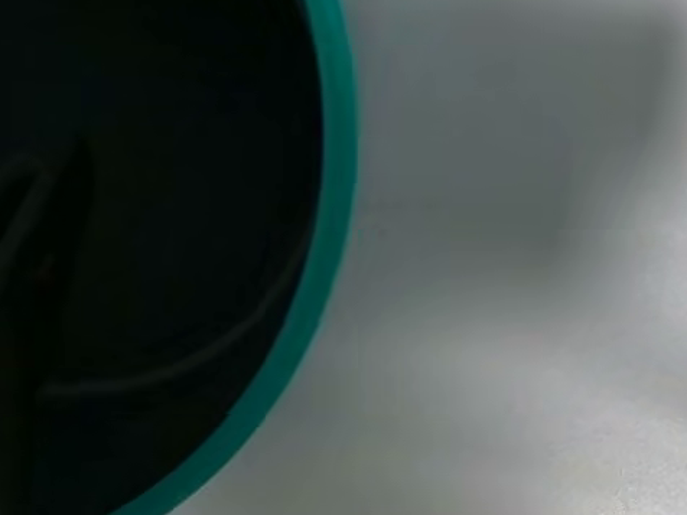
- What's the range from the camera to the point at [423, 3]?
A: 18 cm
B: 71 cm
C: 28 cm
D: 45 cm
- A
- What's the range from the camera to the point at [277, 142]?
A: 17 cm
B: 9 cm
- A
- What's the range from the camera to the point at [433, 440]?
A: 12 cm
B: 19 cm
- B
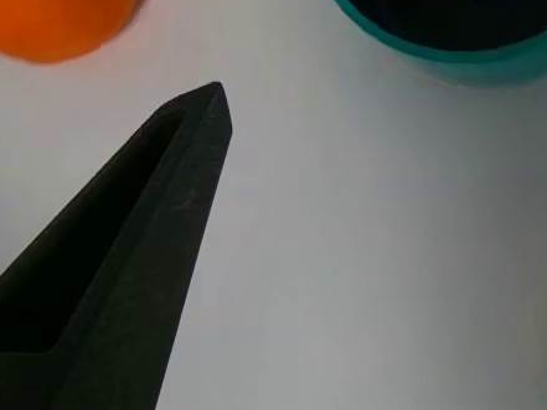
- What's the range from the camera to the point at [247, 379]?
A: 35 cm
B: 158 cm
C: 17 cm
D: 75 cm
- A
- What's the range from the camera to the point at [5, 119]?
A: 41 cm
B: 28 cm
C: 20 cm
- A
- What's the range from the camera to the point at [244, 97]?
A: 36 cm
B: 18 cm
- A
